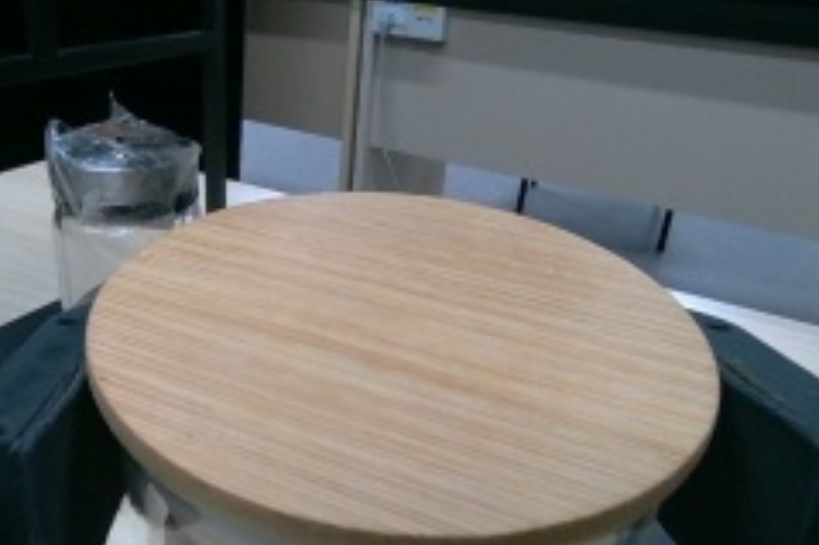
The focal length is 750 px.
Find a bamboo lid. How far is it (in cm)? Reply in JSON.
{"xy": [409, 385], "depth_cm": 6.1}
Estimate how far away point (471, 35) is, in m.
1.60
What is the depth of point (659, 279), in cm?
202.7
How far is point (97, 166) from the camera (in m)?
0.27
